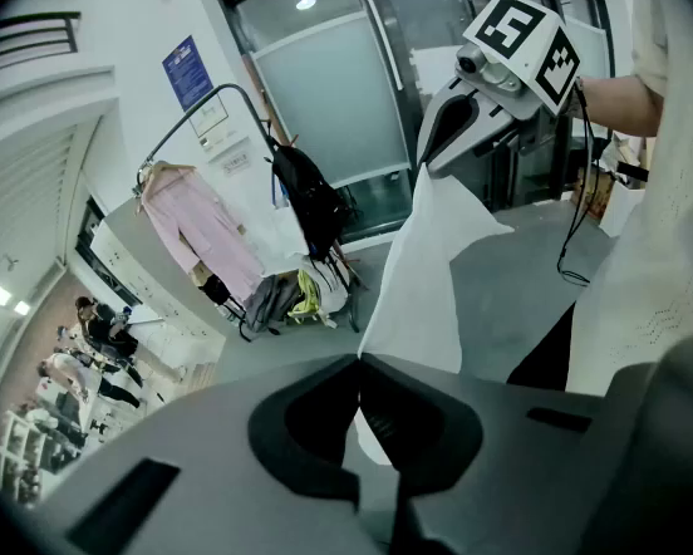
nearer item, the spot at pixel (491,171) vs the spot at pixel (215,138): the spot at pixel (215,138)
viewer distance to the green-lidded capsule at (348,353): not found
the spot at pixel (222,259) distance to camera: 3.7 ft
